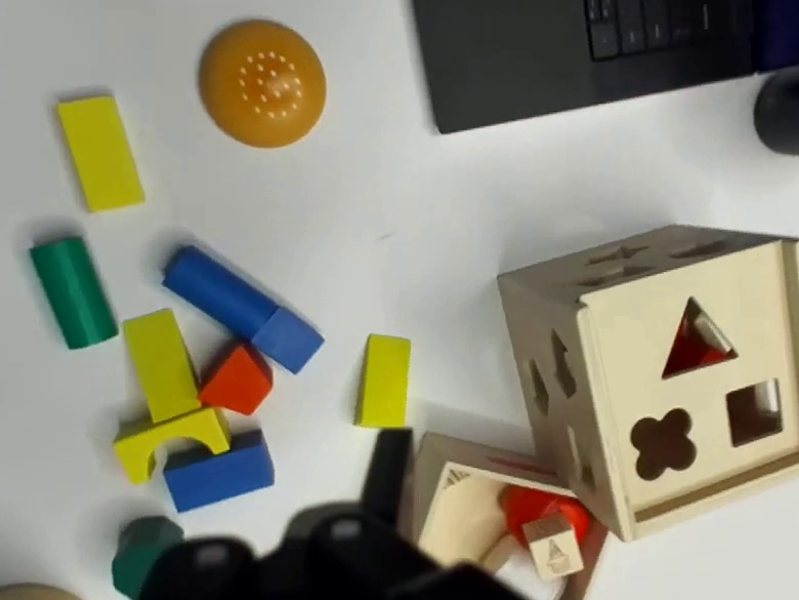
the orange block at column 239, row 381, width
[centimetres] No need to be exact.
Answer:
4 cm
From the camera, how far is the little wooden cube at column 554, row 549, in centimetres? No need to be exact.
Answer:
50 cm
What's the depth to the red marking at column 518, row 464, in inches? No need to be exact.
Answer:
21 in
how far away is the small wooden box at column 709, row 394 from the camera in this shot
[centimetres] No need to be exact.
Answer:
44 cm
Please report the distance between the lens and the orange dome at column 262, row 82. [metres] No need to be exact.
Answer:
0.42 m
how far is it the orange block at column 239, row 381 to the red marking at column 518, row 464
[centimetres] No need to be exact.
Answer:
19 cm
